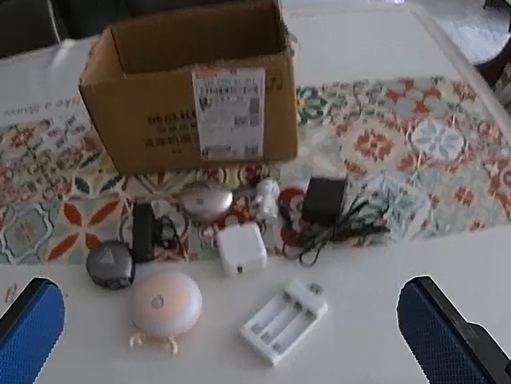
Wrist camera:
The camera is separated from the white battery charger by 358 millimetres.
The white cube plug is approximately 46 millimetres in width.
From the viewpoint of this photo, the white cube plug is 394 millimetres away.
